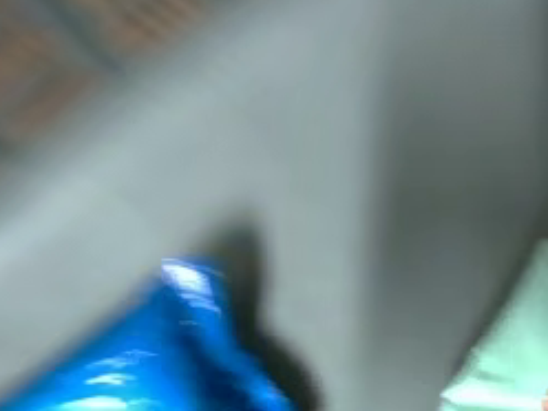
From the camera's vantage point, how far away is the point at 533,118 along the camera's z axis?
0.707 feet

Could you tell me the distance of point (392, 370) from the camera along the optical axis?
206 millimetres

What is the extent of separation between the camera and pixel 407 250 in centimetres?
21.2

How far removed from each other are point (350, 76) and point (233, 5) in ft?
0.13

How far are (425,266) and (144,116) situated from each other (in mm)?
94

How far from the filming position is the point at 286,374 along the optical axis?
209 mm

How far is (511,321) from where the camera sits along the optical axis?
196 mm

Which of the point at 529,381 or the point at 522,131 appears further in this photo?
the point at 522,131

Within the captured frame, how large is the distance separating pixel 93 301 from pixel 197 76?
0.239 feet

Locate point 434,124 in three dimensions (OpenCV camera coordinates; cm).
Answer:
(5.0, -2.5, 21.8)

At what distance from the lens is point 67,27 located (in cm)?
18.9

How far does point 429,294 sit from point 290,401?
0.167 ft

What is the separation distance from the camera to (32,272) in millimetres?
221

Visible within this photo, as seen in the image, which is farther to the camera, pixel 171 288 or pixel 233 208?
pixel 233 208

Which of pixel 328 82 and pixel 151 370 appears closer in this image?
pixel 151 370

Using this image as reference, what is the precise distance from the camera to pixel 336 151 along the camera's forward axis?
0.721ft

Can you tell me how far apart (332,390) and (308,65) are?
0.323 feet

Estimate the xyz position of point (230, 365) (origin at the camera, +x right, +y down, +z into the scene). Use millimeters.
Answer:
(-11, 42, 192)

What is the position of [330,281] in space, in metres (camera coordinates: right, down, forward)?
(0.017, 0.023, 0.213)

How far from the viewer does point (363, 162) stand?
0.22 m
